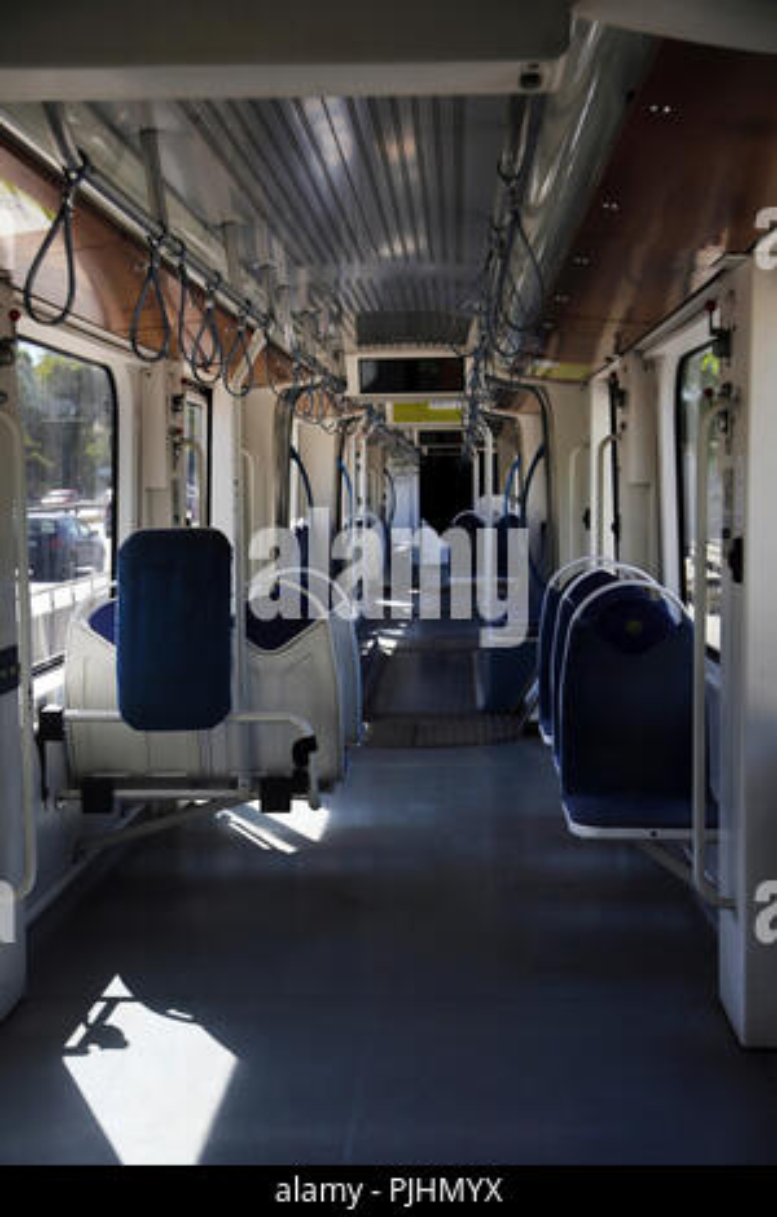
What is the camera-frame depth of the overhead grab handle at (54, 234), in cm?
265.8
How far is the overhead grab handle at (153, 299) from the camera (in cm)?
339.1
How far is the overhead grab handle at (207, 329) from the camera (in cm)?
403.7
